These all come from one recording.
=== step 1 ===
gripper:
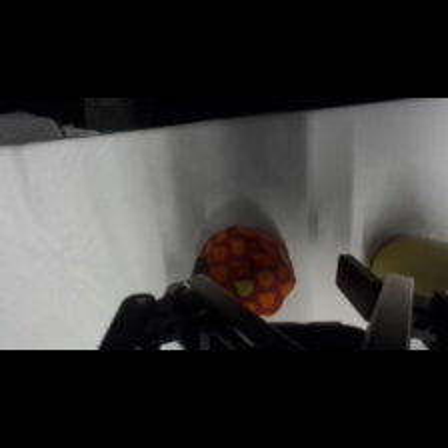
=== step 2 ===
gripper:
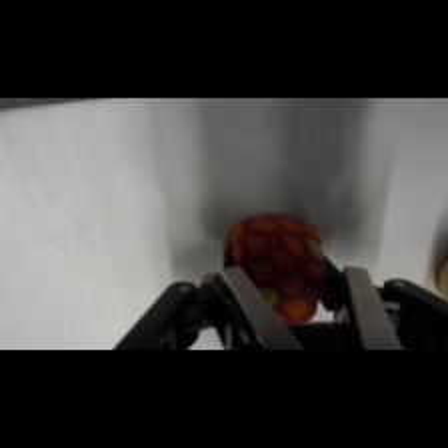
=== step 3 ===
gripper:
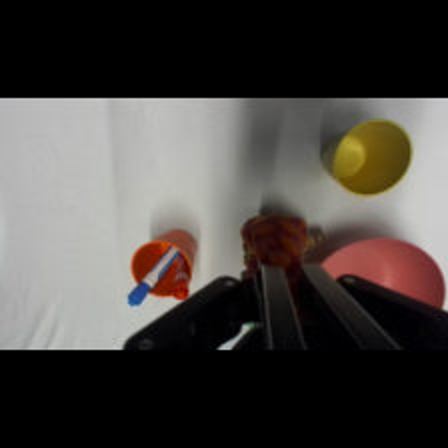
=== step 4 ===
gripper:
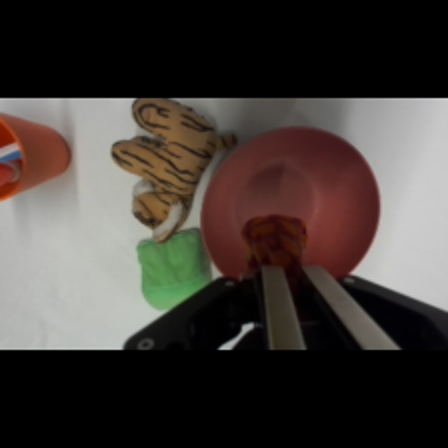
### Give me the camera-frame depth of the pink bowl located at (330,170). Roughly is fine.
around 25 centimeters

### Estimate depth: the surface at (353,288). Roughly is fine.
around 10 centimeters

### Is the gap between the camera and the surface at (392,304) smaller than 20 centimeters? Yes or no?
yes

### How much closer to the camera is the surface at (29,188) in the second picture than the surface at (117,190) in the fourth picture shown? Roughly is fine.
12 centimeters

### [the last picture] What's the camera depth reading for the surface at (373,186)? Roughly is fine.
around 23 centimeters

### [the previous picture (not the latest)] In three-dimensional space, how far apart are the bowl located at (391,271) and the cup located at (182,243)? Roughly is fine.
around 31 centimeters

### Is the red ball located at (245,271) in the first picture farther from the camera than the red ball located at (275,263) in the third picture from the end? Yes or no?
yes

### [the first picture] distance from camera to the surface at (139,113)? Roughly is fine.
around 19 centimeters

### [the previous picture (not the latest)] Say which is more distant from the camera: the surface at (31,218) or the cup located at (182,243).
the surface at (31,218)

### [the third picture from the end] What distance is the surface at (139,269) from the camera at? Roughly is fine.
around 18 centimeters

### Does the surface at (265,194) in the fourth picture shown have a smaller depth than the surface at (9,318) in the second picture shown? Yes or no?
no

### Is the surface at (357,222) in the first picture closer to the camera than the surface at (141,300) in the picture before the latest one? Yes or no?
yes

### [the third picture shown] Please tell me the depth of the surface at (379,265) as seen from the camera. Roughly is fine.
around 36 centimeters

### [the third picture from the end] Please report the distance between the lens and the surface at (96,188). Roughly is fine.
around 16 centimeters

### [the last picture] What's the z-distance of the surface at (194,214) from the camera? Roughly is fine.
around 29 centimeters

